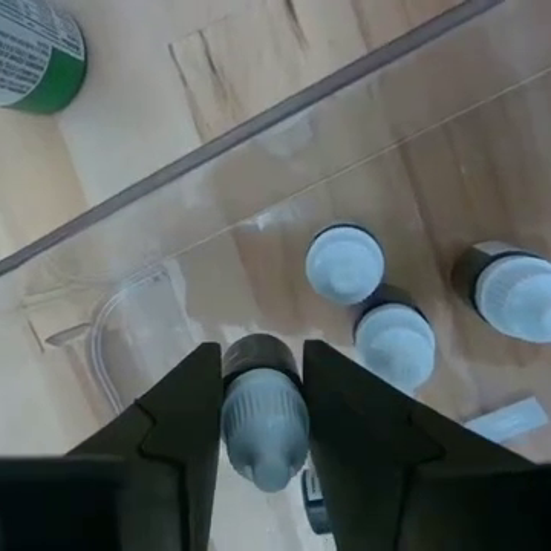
> If a marble started at the small bottle @ (518,290) and rolled straight toward the right edge of the photo, would it cross the photo's centre line?
[A] no
[B] yes
[A]
> To tow the small bottle @ (518,290) farther from the tiny white-capped bottle @ (345,257), which way should the robot drag it, left or right?
[A] right
[B] left
[A]
